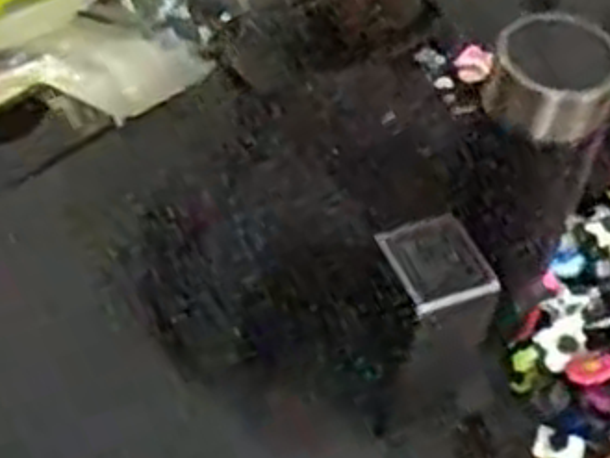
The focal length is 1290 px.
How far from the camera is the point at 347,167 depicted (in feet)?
2.66

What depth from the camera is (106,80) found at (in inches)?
38.27

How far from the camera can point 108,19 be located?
1022 millimetres

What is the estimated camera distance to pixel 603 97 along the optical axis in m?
0.61

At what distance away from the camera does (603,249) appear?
0.80 meters

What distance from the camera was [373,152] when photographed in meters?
0.81

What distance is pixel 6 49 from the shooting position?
93.8 centimetres

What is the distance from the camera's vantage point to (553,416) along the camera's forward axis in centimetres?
72.4
